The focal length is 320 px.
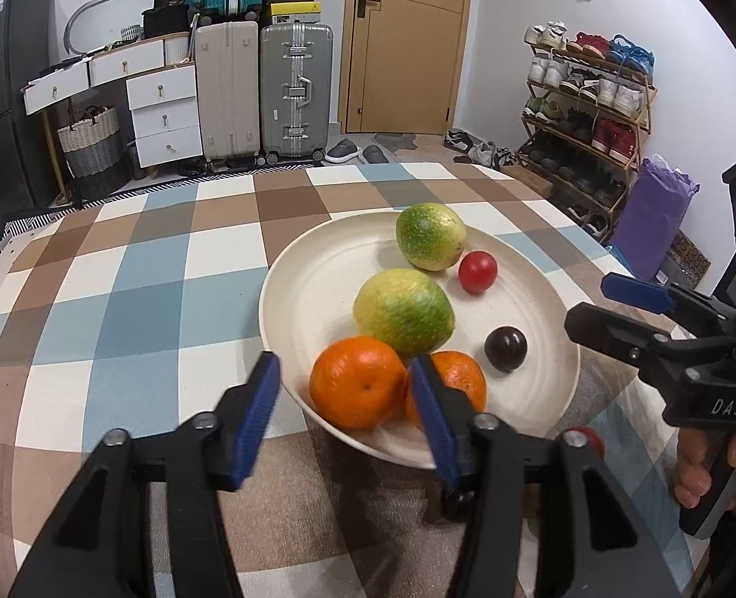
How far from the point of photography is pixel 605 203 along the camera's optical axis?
3.539 feet

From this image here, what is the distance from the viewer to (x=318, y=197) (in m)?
0.309

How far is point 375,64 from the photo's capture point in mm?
1662

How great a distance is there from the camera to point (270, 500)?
0.381ft

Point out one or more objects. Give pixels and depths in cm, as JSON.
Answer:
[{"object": "shoe rack", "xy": [591, 111], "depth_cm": 103.1}, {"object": "cream plate", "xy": [303, 290], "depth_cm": 20.0}]

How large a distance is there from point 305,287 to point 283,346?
0.053m

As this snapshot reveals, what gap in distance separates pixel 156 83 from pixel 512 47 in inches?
81.93

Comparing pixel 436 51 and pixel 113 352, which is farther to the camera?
pixel 436 51

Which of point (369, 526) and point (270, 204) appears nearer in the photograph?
point (369, 526)

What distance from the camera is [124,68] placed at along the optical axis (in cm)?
78.6

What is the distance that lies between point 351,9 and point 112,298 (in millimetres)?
2111

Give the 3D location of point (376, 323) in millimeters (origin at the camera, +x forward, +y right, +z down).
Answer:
(154, 4, 12)

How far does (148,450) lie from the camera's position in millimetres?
60

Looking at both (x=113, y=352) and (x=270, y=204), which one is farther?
(x=270, y=204)

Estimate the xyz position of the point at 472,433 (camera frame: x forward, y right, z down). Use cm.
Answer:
(7.5, 2.8, 3.6)

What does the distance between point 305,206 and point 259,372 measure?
0.752 ft

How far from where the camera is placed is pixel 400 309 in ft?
0.490

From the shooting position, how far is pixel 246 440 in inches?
2.85
